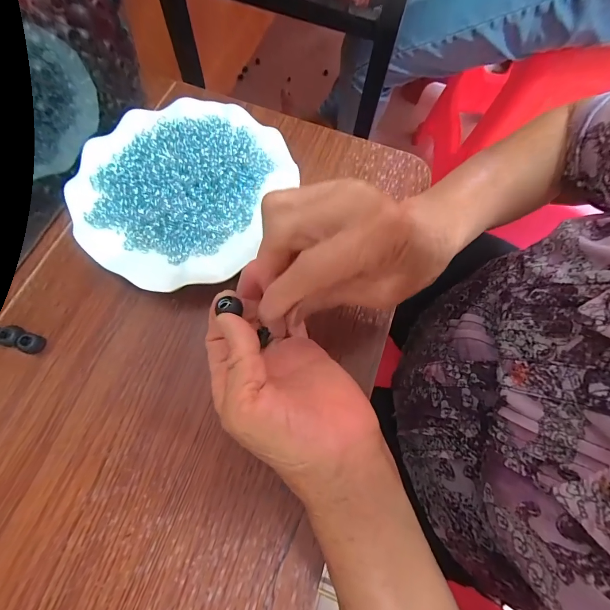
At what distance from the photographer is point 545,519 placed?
0.557 feet

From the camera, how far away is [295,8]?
18.77 inches

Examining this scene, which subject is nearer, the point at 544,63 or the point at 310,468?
the point at 310,468

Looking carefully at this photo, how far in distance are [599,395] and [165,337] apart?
10.87 inches

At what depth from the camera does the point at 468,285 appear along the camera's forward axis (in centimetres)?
33.3

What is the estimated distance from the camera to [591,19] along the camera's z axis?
0.45 meters

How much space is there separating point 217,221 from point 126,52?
17.3cm

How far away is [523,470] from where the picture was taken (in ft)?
0.62

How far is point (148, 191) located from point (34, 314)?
0.13 metres

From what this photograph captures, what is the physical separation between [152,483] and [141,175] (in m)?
0.23

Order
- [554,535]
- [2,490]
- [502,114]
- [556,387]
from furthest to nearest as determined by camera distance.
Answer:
[502,114], [2,490], [556,387], [554,535]

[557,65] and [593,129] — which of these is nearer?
[593,129]

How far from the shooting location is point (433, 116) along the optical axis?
1011mm

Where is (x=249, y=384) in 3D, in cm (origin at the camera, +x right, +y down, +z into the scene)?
(-2.8, 4.1, 16.8)

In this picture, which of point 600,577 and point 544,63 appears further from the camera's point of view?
point 544,63

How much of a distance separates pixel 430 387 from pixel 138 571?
9.98 inches

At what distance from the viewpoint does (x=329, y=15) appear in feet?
1.55

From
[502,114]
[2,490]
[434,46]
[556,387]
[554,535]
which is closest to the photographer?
[554,535]

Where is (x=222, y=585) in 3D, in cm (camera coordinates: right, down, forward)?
(-5.1, 17.6, 20.6)

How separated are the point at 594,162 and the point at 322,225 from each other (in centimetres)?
21.3

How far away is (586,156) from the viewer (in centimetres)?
23.5

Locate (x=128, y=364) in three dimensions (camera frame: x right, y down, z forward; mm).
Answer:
(-135, 46, 252)

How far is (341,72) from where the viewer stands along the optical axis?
795 mm
